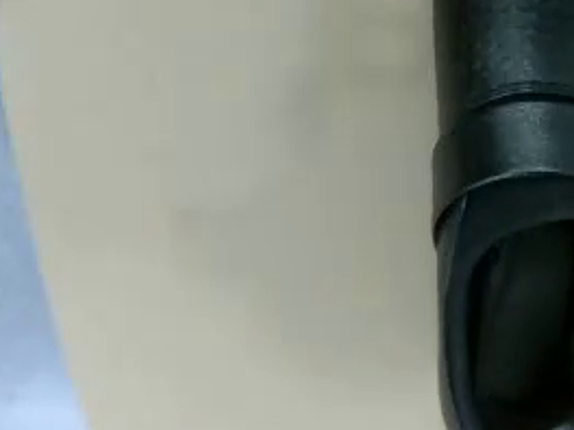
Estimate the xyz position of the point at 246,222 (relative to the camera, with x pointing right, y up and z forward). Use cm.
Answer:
(-1.6, -0.3, 31.7)

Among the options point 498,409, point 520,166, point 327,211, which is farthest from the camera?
point 327,211

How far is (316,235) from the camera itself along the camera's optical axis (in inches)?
12.36

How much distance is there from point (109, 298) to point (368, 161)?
131mm

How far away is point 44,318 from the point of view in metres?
1.43

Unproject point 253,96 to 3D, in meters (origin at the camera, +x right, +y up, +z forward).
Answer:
(-0.013, 0.045, 0.299)

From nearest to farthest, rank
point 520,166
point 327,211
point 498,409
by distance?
point 520,166
point 498,409
point 327,211

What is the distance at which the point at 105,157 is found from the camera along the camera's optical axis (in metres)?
0.32

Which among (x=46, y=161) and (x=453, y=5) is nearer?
(x=453, y=5)

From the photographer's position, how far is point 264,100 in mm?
299

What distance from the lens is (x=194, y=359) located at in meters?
0.34

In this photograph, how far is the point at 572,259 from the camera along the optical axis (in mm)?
252

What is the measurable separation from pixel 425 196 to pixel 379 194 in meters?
0.02

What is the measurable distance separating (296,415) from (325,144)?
0.13 m

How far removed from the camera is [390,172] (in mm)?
299

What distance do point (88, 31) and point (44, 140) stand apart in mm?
51

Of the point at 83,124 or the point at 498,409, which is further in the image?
the point at 83,124

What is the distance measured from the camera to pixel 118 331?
34.7 cm

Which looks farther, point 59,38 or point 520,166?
point 59,38

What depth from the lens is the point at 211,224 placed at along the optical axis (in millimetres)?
321

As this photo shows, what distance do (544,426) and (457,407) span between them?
0.142 feet

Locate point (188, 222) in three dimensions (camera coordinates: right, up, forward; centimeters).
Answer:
(-4.1, -0.3, 32.2)

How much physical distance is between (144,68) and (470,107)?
140mm
